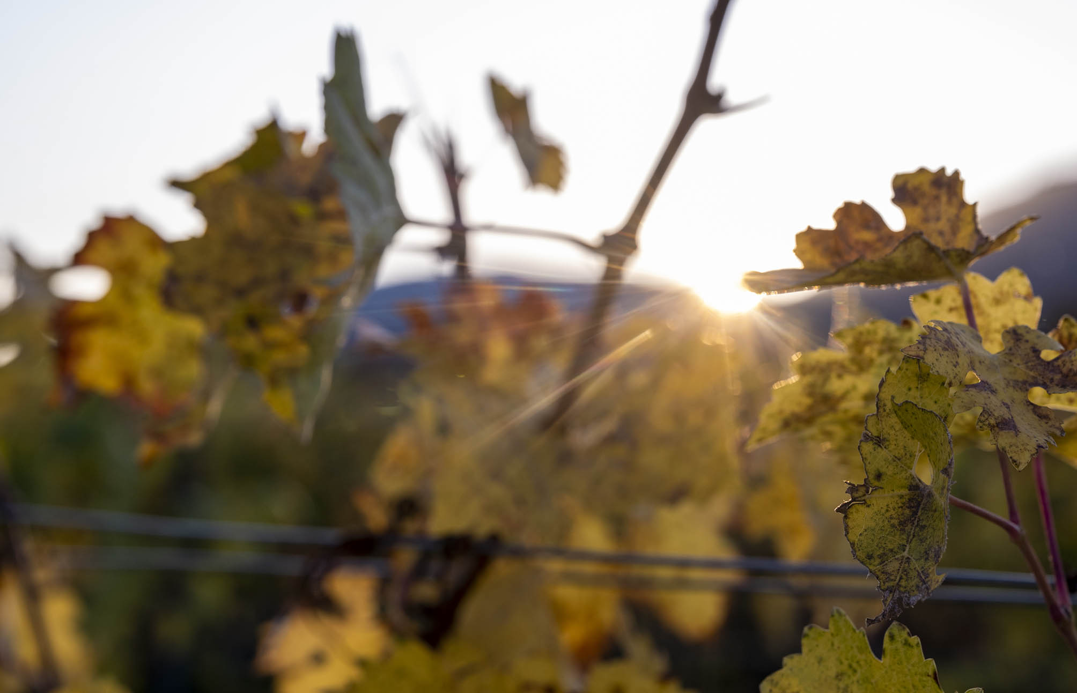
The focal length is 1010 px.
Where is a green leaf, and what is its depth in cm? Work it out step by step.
Pixel: (892, 250)
Edges: (743, 280), (1034, 218)
Span in the image = sqrt((1034 - 743)^2 + (280 - 218)^2) = 298 px
True span ≈ 9.0 cm
Depth = focal length * true span / span in the image = 1010 * 9.0 / 298 = 30.5 cm
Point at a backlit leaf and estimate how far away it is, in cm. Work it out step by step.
Pixel: (271, 266)
Edges: (255, 133), (290, 421)
Span in the image = sqrt((290 - 255)^2 + (421 - 133)^2) = 290 px
True span ≈ 12.4 cm
Depth = focal length * true span / span in the image = 1010 * 12.4 / 290 = 43.2 cm
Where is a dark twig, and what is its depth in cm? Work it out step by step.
Pixel: (510, 232)
Edges: (410, 219), (601, 249)
Span in the image = sqrt((601 - 410)^2 + (249 - 219)^2) = 193 px
True span ≈ 7.8 cm
Depth = focal length * true span / span in the image = 1010 * 7.8 / 193 = 40.8 cm
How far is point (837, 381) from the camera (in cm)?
31.6
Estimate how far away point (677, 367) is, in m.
0.565
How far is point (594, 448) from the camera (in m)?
0.537
